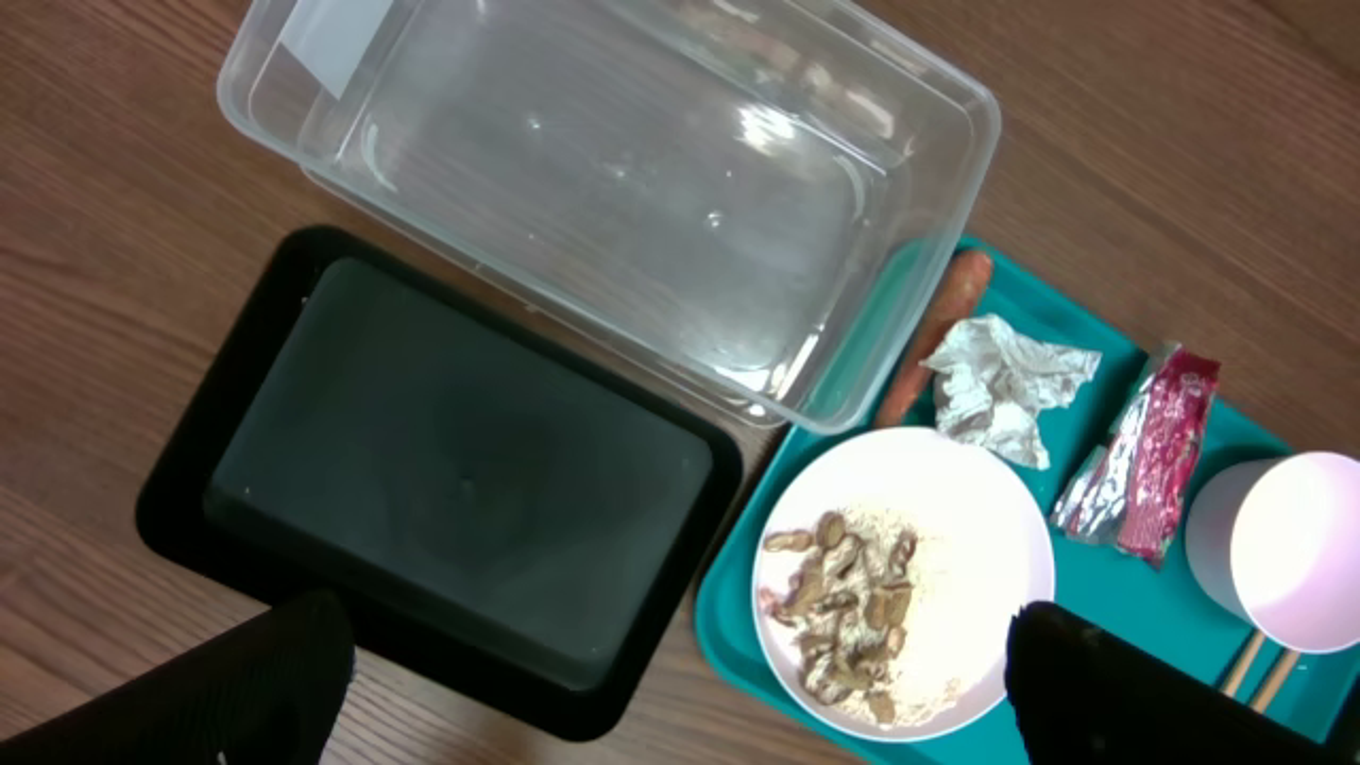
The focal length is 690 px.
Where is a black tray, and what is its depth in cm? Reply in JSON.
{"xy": [417, 466], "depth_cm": 38.8}
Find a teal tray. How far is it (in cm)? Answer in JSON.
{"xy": [1144, 604], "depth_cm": 44.5}
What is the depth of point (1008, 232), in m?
0.44
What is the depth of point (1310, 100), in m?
0.46
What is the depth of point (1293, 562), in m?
0.44
